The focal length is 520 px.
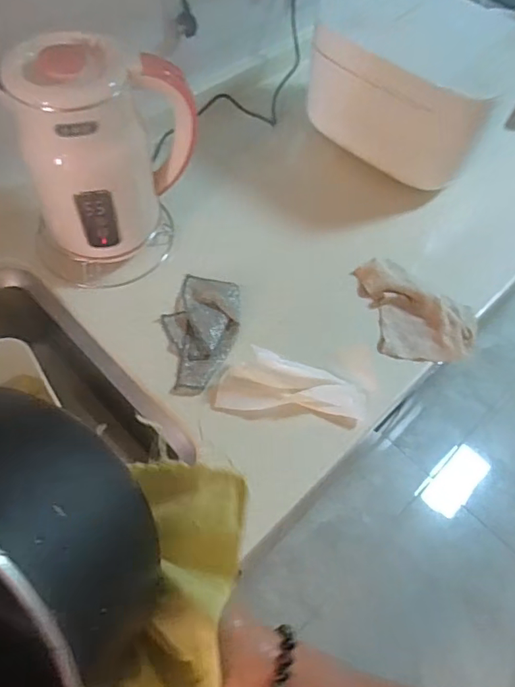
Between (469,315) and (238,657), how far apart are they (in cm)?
57.0

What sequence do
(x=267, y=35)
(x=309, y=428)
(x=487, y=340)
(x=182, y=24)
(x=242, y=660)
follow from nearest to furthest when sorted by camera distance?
1. (x=242, y=660)
2. (x=309, y=428)
3. (x=182, y=24)
4. (x=267, y=35)
5. (x=487, y=340)

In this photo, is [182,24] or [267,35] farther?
[267,35]

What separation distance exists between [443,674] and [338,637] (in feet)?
0.892

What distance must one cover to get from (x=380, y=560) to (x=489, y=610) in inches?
11.67

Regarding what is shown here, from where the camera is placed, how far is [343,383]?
643 millimetres

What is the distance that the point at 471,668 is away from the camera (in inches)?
49.51

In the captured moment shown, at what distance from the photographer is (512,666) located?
1.257 metres

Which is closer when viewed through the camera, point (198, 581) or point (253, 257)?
point (198, 581)

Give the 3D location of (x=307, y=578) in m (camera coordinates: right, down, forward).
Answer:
(0.128, 0.597, 1.301)

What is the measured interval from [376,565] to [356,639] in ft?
0.602

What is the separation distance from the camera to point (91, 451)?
0.933ft

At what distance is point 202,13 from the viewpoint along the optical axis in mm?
807

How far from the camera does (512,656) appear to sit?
1266 millimetres

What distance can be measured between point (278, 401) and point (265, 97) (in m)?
0.604

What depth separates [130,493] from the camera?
288 millimetres

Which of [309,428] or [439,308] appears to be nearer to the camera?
[309,428]

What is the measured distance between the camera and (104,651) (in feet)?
0.867

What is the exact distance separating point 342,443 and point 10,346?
525mm

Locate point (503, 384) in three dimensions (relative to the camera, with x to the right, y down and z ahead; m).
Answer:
(0.820, 0.136, 1.698)

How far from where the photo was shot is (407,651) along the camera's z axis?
50.25 inches

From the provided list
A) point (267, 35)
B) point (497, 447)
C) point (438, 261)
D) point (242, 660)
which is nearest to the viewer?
point (242, 660)

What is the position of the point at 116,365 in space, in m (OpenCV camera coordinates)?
(-0.186, 0.029, 0.687)
